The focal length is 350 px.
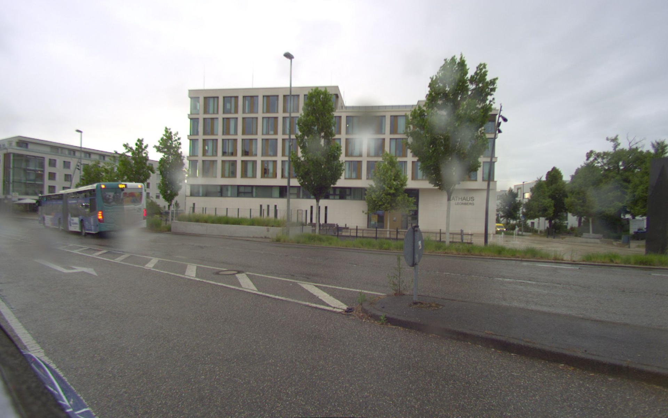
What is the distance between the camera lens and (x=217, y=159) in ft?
179

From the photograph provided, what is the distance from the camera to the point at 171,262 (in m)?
10.8

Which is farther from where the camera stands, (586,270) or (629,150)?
(629,150)

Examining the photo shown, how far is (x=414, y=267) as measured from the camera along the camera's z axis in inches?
386

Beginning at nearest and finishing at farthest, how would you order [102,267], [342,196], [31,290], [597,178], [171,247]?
1. [31,290]
2. [102,267]
3. [171,247]
4. [597,178]
5. [342,196]

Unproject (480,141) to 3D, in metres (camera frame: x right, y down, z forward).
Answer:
(6.04, -2.57, 13.85)

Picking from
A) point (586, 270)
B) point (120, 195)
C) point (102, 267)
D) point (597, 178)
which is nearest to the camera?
point (586, 270)

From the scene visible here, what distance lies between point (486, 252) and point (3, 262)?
52.3 ft

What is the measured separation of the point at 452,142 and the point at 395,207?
14124 mm

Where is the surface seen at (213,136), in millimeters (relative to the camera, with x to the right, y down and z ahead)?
(-18314, -10940, 54928)

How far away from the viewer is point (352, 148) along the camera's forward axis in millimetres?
51729

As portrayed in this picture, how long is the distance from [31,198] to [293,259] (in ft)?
300

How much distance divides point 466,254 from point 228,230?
14.0m

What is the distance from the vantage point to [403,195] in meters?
29.0

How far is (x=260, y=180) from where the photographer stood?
53444 millimetres

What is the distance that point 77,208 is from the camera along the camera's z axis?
2411 centimetres

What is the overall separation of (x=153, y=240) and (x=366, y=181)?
117 feet

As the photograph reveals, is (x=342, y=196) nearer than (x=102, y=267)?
No

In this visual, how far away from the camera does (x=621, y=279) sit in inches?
315

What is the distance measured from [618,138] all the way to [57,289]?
67402 millimetres

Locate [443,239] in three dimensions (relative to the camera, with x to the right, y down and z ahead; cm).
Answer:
(593, 157, 1795)

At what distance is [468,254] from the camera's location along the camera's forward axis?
12568 mm
